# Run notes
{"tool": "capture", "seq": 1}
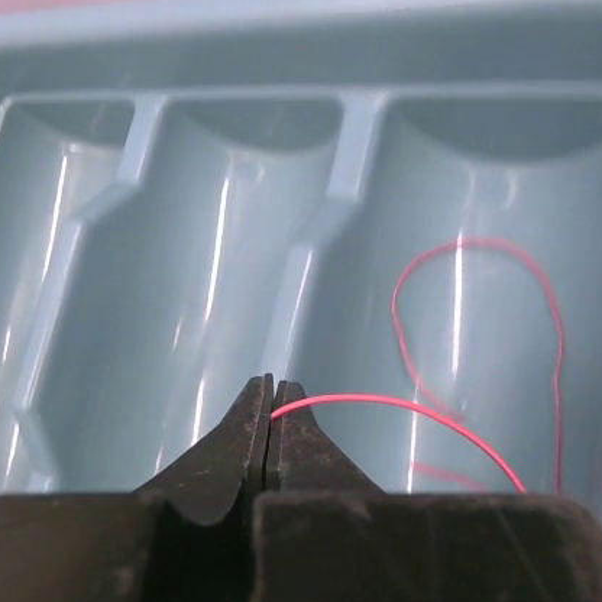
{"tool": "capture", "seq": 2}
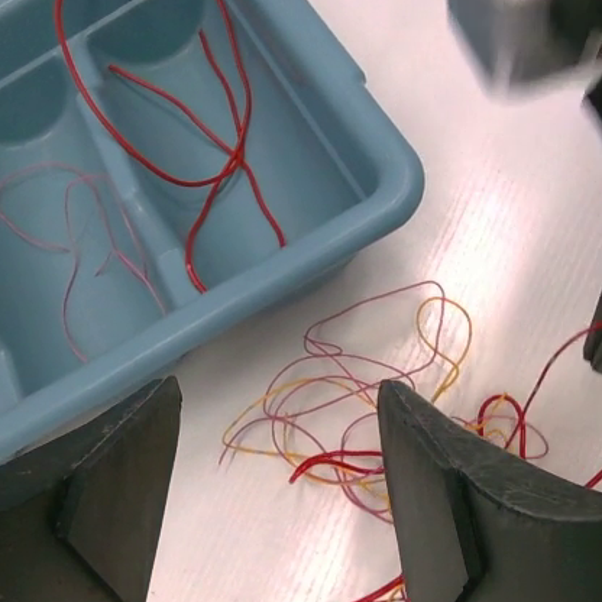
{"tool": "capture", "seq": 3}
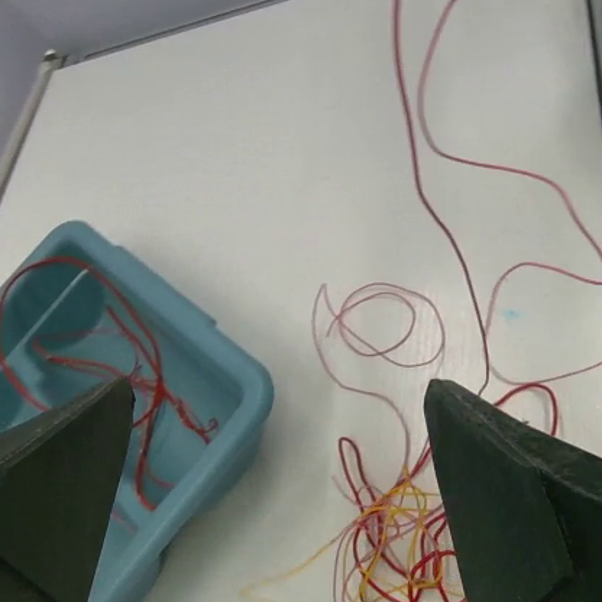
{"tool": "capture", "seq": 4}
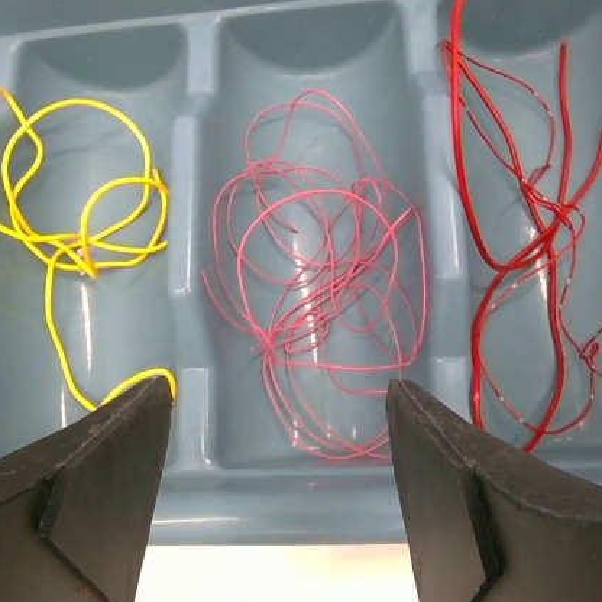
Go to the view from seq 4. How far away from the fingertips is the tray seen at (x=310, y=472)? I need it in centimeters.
Approximately 11.9 cm
